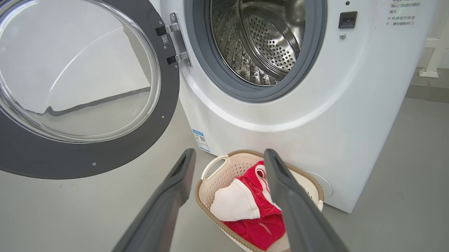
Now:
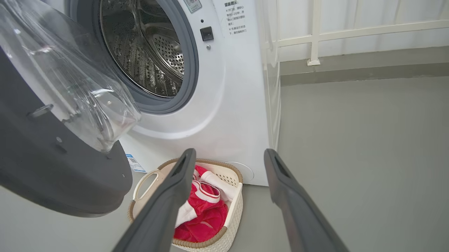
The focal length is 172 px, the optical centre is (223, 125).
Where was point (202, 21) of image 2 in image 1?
[347, 3]
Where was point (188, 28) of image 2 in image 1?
[324, 10]
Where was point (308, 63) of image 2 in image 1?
[422, 73]
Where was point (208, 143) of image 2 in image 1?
[290, 145]
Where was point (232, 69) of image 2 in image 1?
[367, 69]
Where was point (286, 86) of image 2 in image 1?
hidden
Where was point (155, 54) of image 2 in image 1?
[246, 36]
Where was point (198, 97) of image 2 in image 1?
[299, 92]
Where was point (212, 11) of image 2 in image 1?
out of view
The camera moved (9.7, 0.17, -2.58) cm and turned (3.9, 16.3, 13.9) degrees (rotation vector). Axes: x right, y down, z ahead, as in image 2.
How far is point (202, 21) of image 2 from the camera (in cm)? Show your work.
Same point in image 1: (347, 3)
Lens distortion: too large to triangulate
Depth by eye ≈ 31.0 cm
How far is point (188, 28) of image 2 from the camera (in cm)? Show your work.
Same point in image 1: (324, 10)
Lens distortion: small
Corrected for the turn = (324, 10) rotated by (-3.9, -16.3, -13.9) degrees = (240, 23)
Shift in x = 240 - 188 = 52 px
Pixels from centre = 240 - 223 = 17 px
Depth = (focal length × move right - pixels from centre × move ahead) / shift = (172 × 9.7 - 17 × (-2.58)) / 52 = (1668.4 - (-43.86)) / 52 = 1712.26 / 52 = 32.9 cm
